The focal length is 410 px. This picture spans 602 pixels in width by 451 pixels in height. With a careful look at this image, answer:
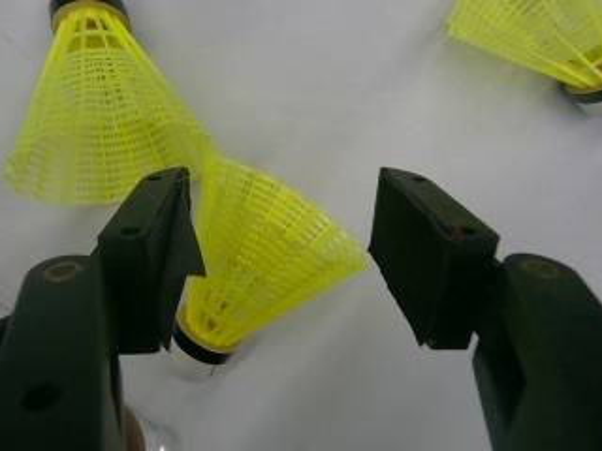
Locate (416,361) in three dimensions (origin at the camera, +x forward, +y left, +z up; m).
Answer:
(0.185, -0.050, -0.060)

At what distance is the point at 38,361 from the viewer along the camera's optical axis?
5.2 centimetres

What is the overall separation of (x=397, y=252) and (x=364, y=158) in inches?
3.14

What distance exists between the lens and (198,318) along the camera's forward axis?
0.448ft

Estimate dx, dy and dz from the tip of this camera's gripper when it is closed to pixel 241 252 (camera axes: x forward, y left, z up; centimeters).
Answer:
(1.4, 1.3, -1.3)

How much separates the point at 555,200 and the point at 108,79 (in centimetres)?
18.9

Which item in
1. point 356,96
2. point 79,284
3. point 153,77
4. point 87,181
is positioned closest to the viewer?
point 79,284

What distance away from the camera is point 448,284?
0.084 metres

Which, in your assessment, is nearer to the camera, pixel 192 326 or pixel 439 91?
pixel 192 326

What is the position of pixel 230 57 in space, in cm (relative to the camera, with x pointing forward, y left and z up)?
(16.2, 2.9, 6.8)

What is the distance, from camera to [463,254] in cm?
8.1

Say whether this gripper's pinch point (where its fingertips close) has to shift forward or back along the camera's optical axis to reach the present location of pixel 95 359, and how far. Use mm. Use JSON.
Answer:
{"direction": "back", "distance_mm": 54}

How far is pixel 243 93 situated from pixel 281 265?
3.08 inches

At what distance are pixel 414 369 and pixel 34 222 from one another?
0.171m

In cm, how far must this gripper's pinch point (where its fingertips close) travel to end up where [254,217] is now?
1.4

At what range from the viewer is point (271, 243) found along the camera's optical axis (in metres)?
0.121

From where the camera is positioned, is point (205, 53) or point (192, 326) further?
point (205, 53)

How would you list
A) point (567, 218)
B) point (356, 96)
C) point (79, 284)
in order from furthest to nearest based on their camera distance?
point (567, 218) > point (356, 96) > point (79, 284)

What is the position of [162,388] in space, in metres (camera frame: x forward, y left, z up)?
(0.166, 0.058, -0.068)

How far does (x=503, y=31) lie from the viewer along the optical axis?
17.0cm

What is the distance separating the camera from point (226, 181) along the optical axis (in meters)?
0.118

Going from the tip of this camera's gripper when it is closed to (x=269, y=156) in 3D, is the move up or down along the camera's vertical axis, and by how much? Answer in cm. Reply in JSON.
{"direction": "up", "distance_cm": 2.4}

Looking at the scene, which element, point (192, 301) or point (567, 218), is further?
point (567, 218)

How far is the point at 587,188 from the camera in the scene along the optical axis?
0.194m

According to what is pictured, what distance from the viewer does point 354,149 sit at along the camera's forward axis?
0.174 metres

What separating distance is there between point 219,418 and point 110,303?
11.9 centimetres

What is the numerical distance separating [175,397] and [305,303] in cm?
6.7
